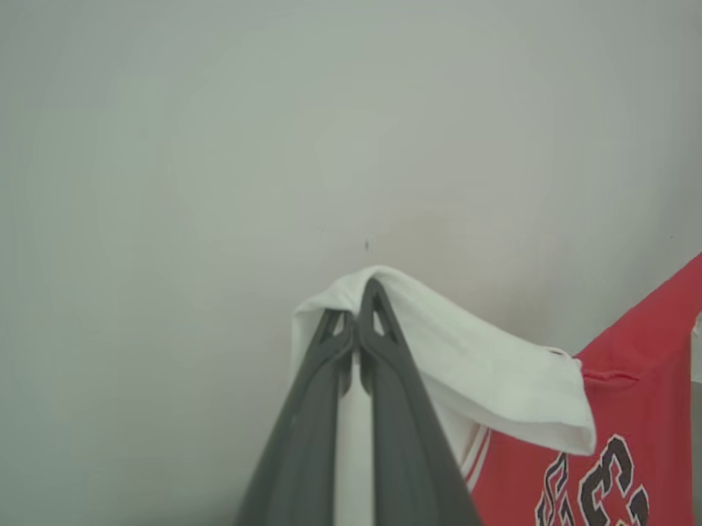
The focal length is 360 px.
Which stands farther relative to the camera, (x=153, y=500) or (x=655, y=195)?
(x=655, y=195)

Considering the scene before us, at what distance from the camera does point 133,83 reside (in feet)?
0.67

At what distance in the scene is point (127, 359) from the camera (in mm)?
271

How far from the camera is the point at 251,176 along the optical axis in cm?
24.7

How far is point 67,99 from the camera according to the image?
197 millimetres

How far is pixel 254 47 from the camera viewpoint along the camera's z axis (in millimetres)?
217

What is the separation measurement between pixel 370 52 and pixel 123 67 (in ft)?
0.51

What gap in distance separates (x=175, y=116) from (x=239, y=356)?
19.0 centimetres

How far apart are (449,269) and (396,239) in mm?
68

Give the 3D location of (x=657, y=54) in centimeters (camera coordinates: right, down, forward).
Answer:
(31.1, -21.2, 34.2)

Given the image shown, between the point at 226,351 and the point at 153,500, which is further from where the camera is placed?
the point at 153,500

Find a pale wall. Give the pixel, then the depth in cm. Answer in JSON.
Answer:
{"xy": [104, 183], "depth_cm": 22.0}

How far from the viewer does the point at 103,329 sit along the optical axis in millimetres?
257

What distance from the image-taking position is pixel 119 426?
293mm

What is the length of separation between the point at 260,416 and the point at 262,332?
0.09 meters

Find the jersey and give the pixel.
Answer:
(483, 364)

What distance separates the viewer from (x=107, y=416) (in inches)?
11.24

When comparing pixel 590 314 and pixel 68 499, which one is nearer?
pixel 68 499

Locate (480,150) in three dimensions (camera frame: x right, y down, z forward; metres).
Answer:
(0.109, -0.095, 0.298)
